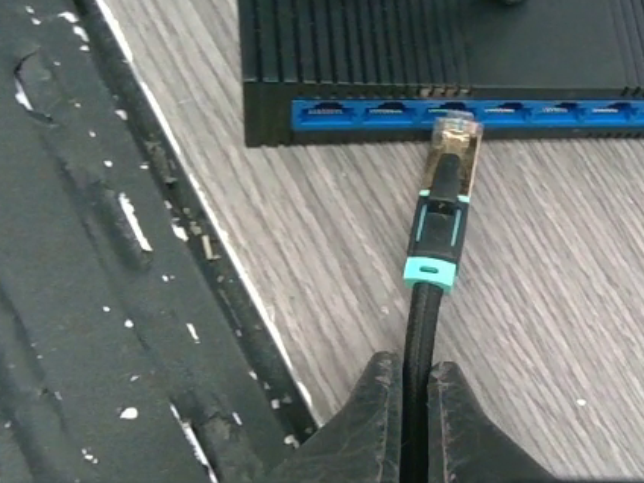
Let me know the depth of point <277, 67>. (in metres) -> Approx. 0.145 metres
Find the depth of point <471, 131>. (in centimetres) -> Approx. 15.6 centimetres
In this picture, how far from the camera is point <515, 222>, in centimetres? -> Approx. 16.4 centimetres
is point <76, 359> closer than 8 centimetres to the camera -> No
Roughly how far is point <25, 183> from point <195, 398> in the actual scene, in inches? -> Approx. 2.4 inches
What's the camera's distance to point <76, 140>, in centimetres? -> Approx. 16.5 centimetres
